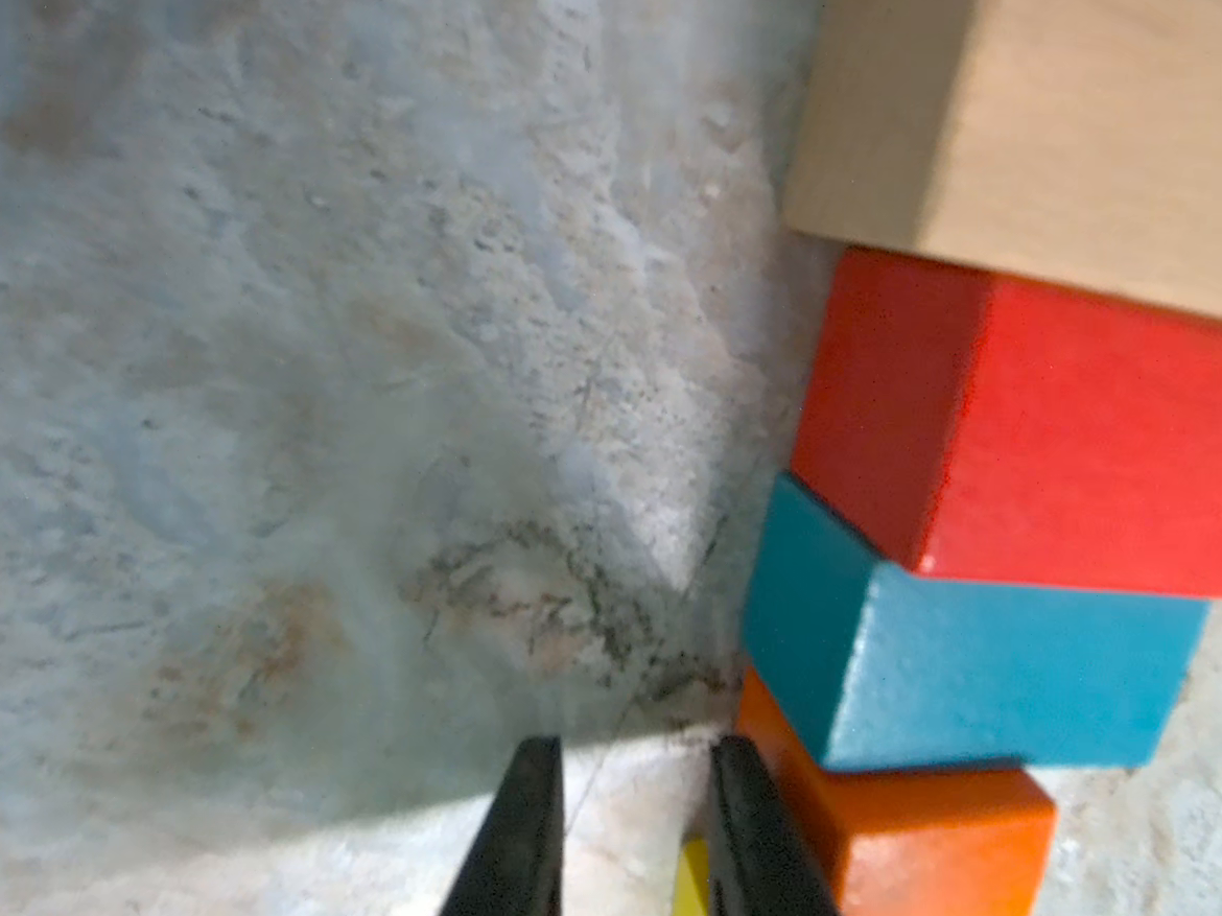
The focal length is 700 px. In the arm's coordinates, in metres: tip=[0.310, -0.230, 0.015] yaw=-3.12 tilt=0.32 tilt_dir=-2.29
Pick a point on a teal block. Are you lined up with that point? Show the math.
Teal block: at (911, 670)
Where the gripper would land: (621, 736)
Error right in the picture ≈ 0.028 m
Error up in the picture ≈ 0.022 m
Picture right, in the arm's axes = (cos(yaw), sin(yaw)) = (cos(-3.12), sin(-3.12)) = (-1.000, -0.022)
Picture up, in the arm's axes = (-sin(yaw), cos(yaw)) = (0.022, -1.000)
Move = error right * picture right + error up * picture up = 0.028 * (-1.000, -0.022) + 0.022 * (0.022, -1.000) = (-0.028, -0.023) m
Goal = tip + move = (0.310, -0.230) + (-0.028, -0.023) = (0.282, -0.253) m
Distance to move = sqrt((-0.028)^2 + (-0.023)^2) = 0.036 m
Lined up (within 0.02 m)? 0.036 >= 0.02, so no
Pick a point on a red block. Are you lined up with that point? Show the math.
Red block: at (1043, 435)
Where the gripper would land: (621, 736)
Error right in the picture ≈ 0.037 m
Error up in the picture ≈ 0.049 m
Picture right, in the arm's axes = (cos(yaw), sin(yaw)) = (cos(-3.12), sin(-3.12)) = (-1.000, -0.022)
Picture up, in the arm's axes = (-sin(yaw), cos(yaw)) = (0.022, -1.000)
Move = error right * picture right + error up * picture up = 0.037 * (-1.000, -0.022) + 0.049 * (0.022, -1.000) = (-0.036, -0.050) m
Goal = tip + move = (0.310, -0.230) + (-0.036, -0.050) = (0.274, -0.280) m
Distance to move = sqrt((-0.036)^2 + (-0.050)^2) = 0.062 m
Lined up (within 0.02 m)? 0.062 >= 0.02, so no
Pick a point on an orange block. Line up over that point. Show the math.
Orange block: at (925, 844)
Where the gripper would land: (621, 736)
Error right in the picture ≈ 0.029 m
Error up in the picture ≈ 0.004 m
Picture right, in the arm's axes = (cos(yaw), sin(yaw)) = (cos(-3.12), sin(-3.12)) = (-1.000, -0.022)
Picture up, in the arm's axes = (-sin(yaw), cos(yaw)) = (0.022, -1.000)
Move = error right * picture right + error up * picture up = 0.029 * (-1.000, -0.022) + 0.004 * (0.022, -1.000) = (-0.029, -0.005) m
Goal = tip + move = (0.310, -0.230) + (-0.029, -0.005) = (0.281, -0.235) m
Distance to move = sqrt((-0.029)^2 + (-0.005)^2) = 0.029 m
Lined up already (within 0.02 m)? 0.029 >= 0.02, so no
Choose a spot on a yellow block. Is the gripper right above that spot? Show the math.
Yellow block: at (688, 905)
Where the gripper would land: (621, 736)
Error right in the picture ≈ 0.009 m
Error up in the picture ≈ -0.025 m
Picture right, in the arm's axes = (cos(yaw), sin(yaw)) = (cos(-3.12), sin(-3.12)) = (-1.000, -0.022)
Picture up, in the arm's axes = (-sin(yaw), cos(yaw)) = (0.022, -1.000)
Move = error right * picture right + error up * picture up = 0.009 * (-1.000, -0.022) + (-0.025) * (0.022, -1.000) = (-0.010, 0.025) m
Goal = tip + move = (0.310, -0.230) + (-0.010, 0.025) = (0.300, -0.205) m
Distance to move = sqrt((-0.010)^2 + 0.025^2) = 0.027 m
Lined up (within 0.02 m)? 0.027 >= 0.02, so no
